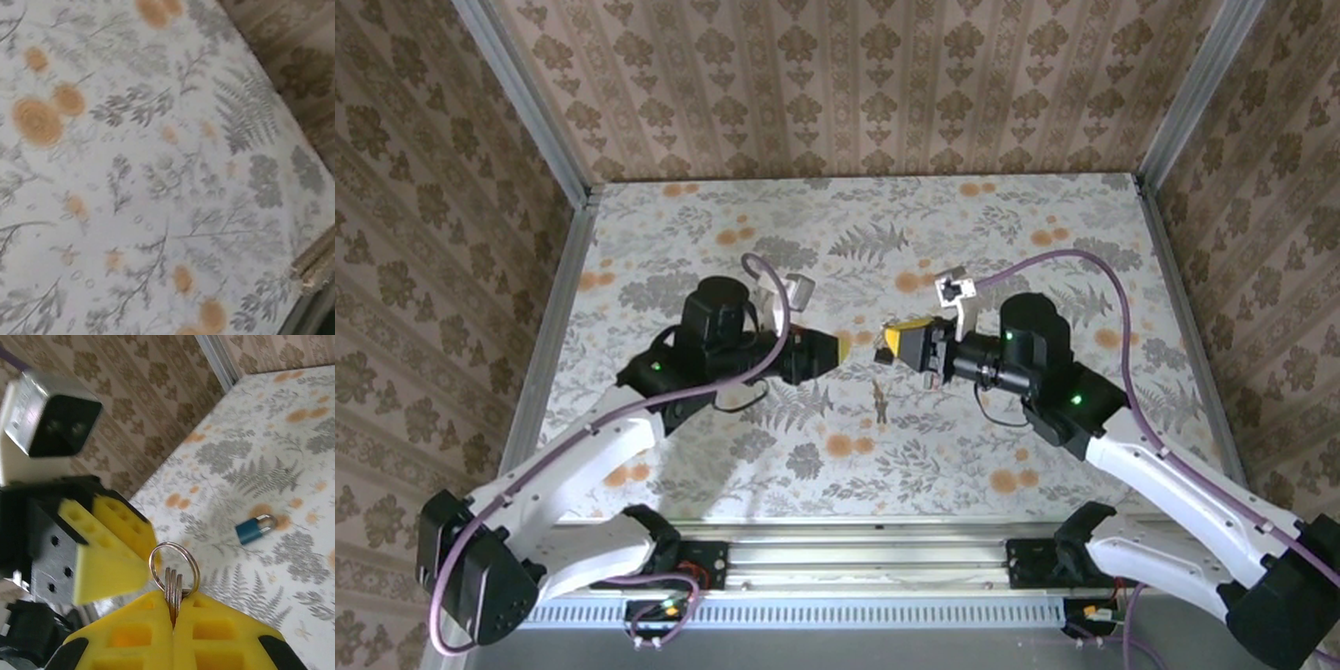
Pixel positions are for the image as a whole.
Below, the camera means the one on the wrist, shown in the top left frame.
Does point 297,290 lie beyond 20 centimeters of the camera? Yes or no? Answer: Yes.
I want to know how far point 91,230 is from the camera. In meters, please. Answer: 0.413 meters.
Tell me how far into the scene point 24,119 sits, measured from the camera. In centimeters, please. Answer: 41.5 centimeters.
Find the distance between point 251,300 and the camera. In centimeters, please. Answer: 50.1 centimeters.
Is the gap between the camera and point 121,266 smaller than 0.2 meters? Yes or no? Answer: No.
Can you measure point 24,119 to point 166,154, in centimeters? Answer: 13.8 centimeters.
